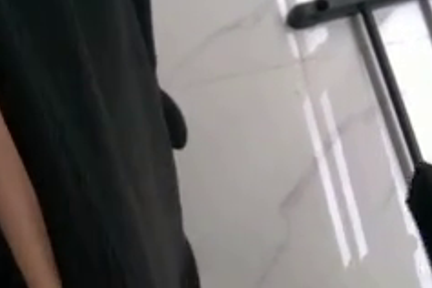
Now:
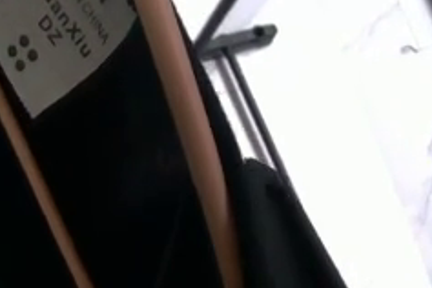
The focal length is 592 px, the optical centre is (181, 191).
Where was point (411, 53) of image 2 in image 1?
out of view
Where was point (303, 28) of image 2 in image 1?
out of view
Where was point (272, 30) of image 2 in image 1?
out of view
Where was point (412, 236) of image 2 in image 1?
out of view
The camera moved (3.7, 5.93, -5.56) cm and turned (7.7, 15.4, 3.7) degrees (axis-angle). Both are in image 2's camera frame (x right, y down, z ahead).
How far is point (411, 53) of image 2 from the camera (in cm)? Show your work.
Same point in image 1: out of view, so can't triangulate
Depth ≈ 136.2 cm
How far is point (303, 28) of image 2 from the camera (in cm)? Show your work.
Same point in image 1: out of view, so can't triangulate
Depth ≈ 129.2 cm
